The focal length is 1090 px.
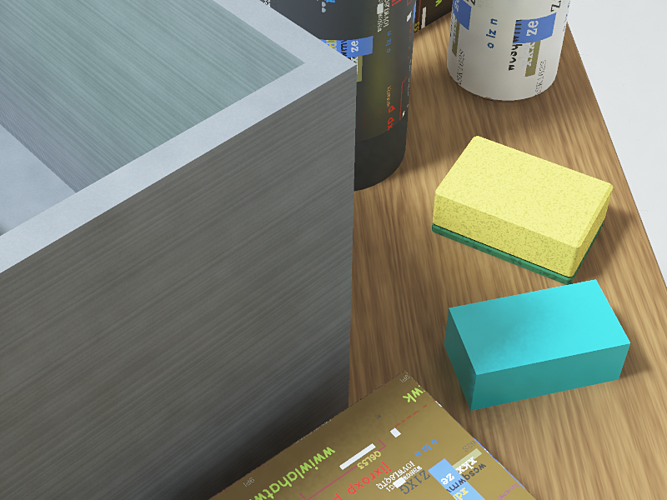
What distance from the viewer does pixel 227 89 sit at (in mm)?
448

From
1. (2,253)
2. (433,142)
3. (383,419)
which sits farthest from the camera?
(433,142)

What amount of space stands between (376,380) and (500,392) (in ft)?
0.21

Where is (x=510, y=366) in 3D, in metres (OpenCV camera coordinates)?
(0.087, 0.057, 0.537)

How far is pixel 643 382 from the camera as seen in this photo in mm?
568

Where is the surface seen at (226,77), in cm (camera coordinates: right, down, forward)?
(-4.3, -7.0, 44.3)

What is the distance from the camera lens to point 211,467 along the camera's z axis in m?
0.49

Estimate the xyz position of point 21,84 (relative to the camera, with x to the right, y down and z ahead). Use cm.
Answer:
(-18.0, -9.6, 63.1)

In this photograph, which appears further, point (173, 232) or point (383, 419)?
point (383, 419)

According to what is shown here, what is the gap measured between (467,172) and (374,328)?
108 mm

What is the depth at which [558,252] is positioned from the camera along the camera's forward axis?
59.8 centimetres

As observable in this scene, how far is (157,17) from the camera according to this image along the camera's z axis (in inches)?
18.16

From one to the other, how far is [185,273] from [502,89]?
37.4 centimetres

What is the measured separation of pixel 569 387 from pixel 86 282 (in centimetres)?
29.6

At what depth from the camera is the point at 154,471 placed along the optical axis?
1.486ft

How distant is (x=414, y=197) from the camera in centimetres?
66.0

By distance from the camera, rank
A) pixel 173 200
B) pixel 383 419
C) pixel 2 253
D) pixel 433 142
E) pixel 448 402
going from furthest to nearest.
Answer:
pixel 433 142 > pixel 448 402 > pixel 383 419 > pixel 173 200 > pixel 2 253

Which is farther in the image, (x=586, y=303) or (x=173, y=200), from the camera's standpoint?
(x=586, y=303)

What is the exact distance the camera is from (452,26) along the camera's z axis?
710 mm

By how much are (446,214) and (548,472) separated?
16.3cm

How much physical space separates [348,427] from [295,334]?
0.05 metres

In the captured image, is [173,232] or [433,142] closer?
[173,232]

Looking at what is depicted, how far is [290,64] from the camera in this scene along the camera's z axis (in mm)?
402
